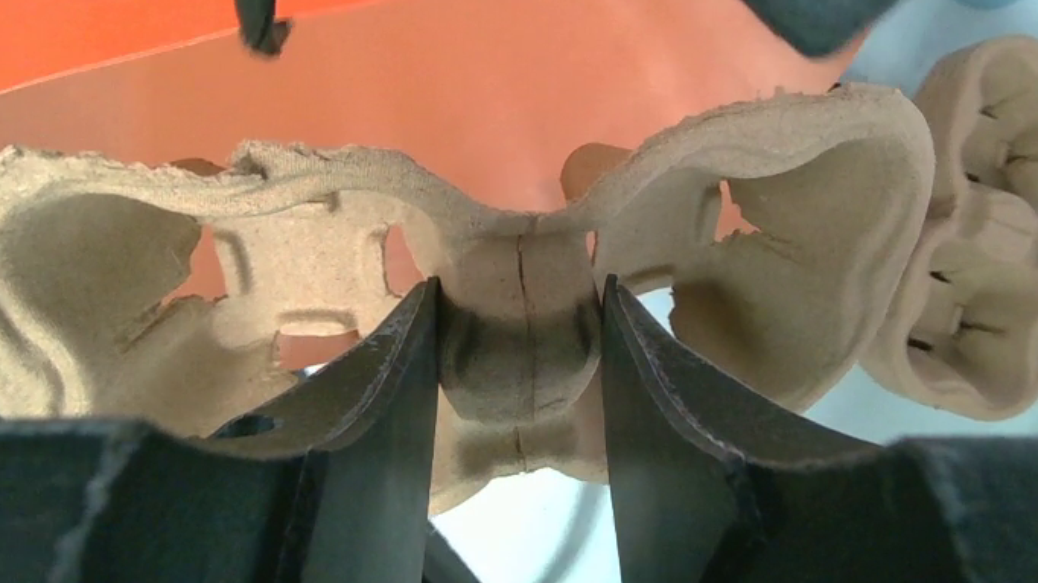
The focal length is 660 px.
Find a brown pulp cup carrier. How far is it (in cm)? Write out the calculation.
Pixel: (1014, 101)
Opposite edges: (937, 406), (1037, 40)
Size in pixels = sqrt((1037 - 937)^2 + (406 - 40)^2) = 379 px
Actual size ≈ 21.6 cm
Depth = focal length * actual size / size in pixels = 660 * 21.6 / 379 = 37.6 cm
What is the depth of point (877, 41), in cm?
43.6
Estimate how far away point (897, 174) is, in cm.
15.2
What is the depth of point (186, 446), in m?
0.039
